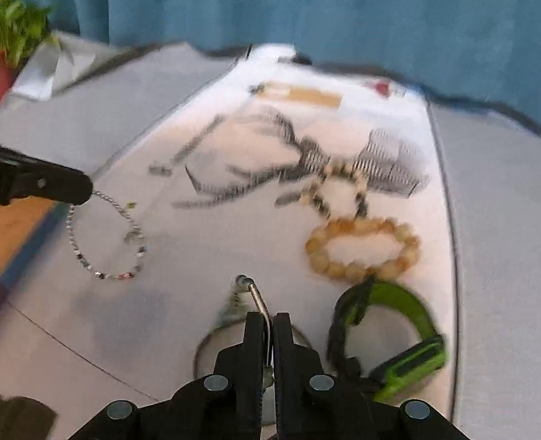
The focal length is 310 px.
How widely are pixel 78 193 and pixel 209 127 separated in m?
0.190

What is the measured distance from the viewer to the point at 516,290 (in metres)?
0.170

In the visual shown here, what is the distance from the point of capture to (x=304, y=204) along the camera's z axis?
0.230 metres

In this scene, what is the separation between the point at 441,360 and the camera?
0.355 feet

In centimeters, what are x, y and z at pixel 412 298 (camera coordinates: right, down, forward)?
(7.5, 4.0, 14.8)

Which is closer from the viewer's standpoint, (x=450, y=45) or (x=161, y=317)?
(x=161, y=317)

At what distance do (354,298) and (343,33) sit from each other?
0.398 meters

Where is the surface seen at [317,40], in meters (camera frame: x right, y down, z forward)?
(0.072, -0.270, 0.410)

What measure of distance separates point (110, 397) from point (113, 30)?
2.143 ft

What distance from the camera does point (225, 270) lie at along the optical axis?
0.614 feet

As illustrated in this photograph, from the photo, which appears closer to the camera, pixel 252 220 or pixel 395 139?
pixel 252 220

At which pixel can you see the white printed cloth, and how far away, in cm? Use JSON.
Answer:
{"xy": [173, 312], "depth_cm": 16.5}

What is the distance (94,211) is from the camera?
0.745 feet

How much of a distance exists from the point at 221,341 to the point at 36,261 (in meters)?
0.163

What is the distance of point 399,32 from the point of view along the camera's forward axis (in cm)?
36.0

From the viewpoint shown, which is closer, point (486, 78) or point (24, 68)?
point (486, 78)

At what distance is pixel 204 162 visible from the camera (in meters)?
0.272

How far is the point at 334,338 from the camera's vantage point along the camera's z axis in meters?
0.137

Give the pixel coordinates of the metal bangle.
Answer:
(256, 299)
